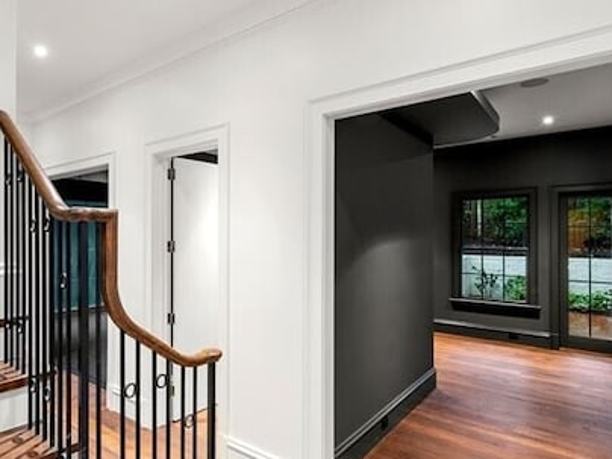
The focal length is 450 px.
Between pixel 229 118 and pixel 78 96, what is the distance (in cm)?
206

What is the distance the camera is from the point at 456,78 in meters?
2.13

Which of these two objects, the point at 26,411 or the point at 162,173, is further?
the point at 162,173

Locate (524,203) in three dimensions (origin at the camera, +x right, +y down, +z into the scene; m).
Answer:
(3.03, -0.36, 6.88)

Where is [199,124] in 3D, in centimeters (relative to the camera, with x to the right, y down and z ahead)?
(-75, -73, 306)

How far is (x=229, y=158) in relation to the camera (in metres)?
2.89

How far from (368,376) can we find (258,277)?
3.96 feet

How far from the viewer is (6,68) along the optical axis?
1886 millimetres

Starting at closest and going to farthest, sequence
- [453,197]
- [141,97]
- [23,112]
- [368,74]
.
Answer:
[368,74] → [141,97] → [23,112] → [453,197]

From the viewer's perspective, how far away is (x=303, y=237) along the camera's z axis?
8.37 feet

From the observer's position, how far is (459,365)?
560 centimetres

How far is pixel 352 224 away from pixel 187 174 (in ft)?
5.18

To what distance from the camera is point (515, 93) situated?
4786 mm

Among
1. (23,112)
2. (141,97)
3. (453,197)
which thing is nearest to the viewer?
(141,97)

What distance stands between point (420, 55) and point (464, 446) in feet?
9.04

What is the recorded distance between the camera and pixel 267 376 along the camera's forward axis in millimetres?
2697

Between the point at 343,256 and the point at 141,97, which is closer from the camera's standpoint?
the point at 343,256

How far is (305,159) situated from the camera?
2.55 metres

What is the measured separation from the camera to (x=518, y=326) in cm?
679

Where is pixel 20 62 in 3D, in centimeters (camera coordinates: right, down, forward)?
(-233, -136, 339)

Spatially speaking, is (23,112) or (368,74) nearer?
(368,74)

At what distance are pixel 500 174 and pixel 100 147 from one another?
5601mm

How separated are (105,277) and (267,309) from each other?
1.43 meters
